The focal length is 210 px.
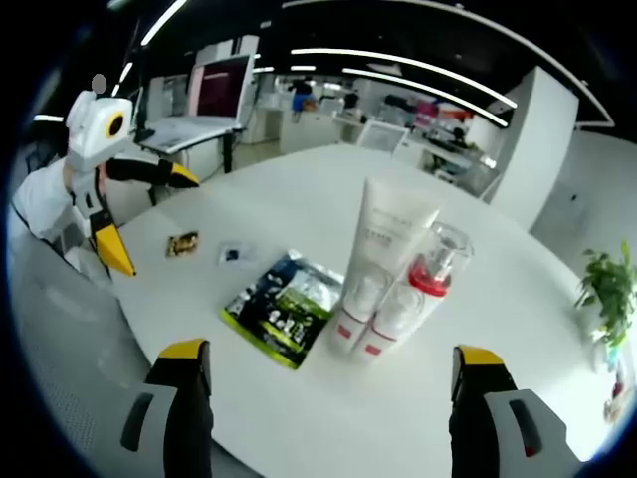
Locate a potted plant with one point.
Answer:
[607, 289]

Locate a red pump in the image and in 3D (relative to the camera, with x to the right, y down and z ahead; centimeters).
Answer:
[434, 267], at (8.2, 1.5, 15.4)

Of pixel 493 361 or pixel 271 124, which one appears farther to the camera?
pixel 271 124

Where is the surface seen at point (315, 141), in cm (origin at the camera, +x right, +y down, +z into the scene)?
(-21.5, -140.8, 251.9)

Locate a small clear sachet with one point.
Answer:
(230, 253)

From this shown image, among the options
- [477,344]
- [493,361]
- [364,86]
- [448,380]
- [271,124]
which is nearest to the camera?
[493,361]

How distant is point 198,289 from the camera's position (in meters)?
0.250

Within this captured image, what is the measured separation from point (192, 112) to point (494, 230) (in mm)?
1225

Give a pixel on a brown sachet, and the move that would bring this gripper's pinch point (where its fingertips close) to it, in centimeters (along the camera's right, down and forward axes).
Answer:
(182, 243), offset (-27.4, -6.5, 17.9)

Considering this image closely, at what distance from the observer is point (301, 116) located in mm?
2371

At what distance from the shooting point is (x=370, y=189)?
153 millimetres

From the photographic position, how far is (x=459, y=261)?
0.141 m

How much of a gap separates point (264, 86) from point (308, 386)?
4.688 m

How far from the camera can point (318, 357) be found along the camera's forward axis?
0.713ft

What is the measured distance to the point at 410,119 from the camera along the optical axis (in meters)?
3.805

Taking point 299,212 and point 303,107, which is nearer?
point 299,212

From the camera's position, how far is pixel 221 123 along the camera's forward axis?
50.4 centimetres

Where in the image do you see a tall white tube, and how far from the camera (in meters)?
[388,234], 0.161 meters

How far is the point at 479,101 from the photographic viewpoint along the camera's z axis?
320.3 centimetres

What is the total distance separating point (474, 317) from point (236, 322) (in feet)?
1.223

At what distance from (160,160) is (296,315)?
0.270 meters

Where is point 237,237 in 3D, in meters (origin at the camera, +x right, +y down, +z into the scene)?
(-0.165, -0.020, 0.345)
